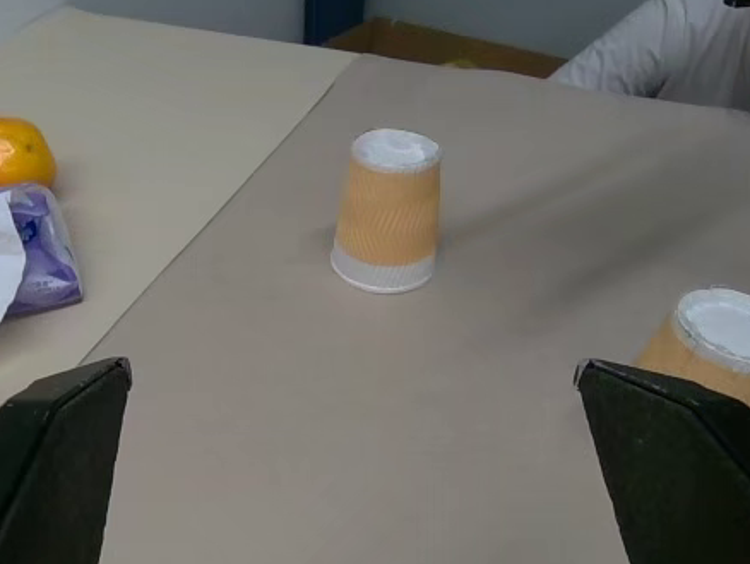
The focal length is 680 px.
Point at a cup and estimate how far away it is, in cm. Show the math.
Pixel: (387, 227)
Endpoints: (379, 291), (400, 131)
Span in the image = √((400 - 379)² + (291 - 131)²) = 161 px
True span ≈ 10.1 cm
Distance from the camera = focal length · true span / span in the image = 680 · 10.1 / 161 = 42.7 cm
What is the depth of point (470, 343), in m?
0.399
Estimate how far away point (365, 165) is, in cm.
40.3
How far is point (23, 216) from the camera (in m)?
0.406
